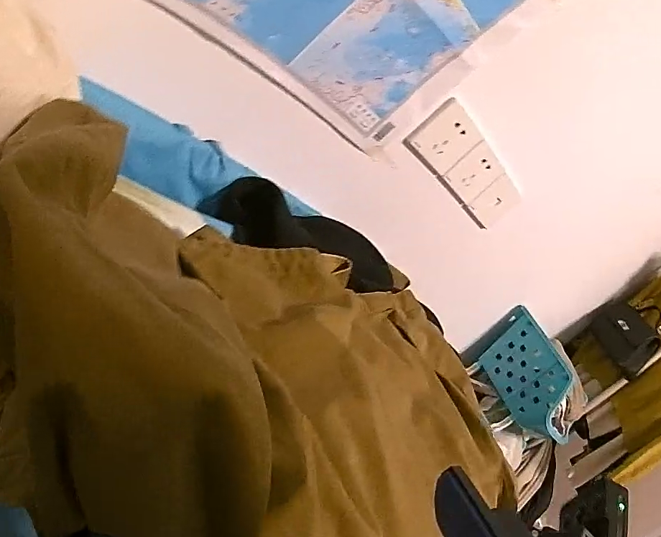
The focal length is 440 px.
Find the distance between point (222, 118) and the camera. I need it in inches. 16.6 in
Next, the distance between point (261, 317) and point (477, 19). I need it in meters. 0.411 m
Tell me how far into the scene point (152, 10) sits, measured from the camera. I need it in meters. 0.317 m
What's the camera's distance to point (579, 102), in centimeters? 56.0 cm
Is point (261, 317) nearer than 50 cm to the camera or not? Yes
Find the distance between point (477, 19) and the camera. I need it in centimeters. 42.5 cm
